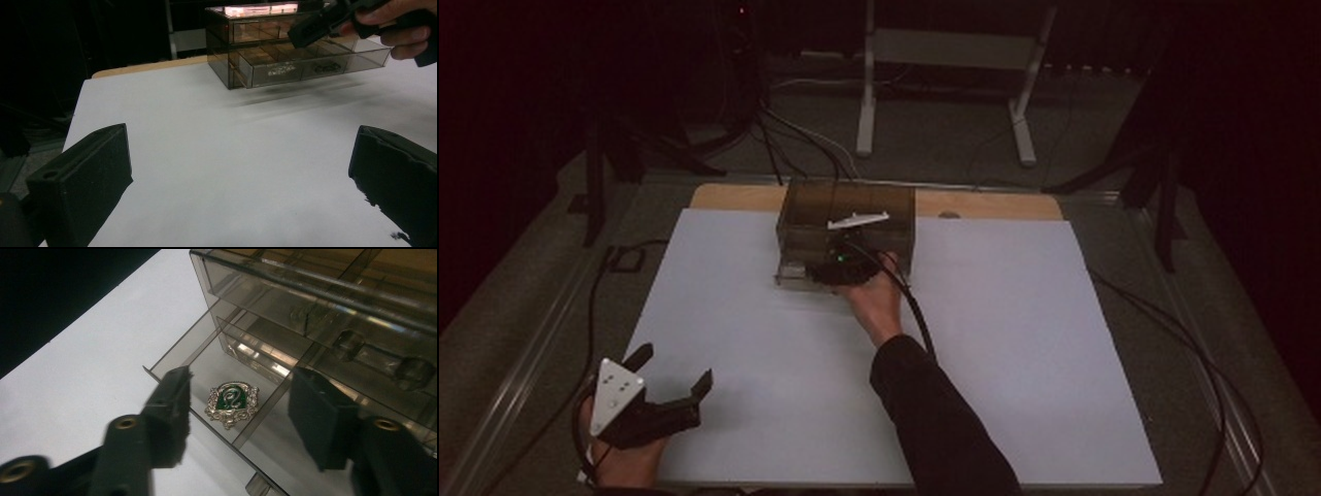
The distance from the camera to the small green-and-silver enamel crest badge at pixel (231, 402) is 148 mm.
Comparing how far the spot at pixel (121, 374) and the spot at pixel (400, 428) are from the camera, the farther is the spot at pixel (121, 374).
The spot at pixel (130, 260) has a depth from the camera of 409 mm.
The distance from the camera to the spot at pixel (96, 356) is 268 mm.
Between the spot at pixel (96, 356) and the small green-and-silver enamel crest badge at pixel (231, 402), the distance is 200 mm.
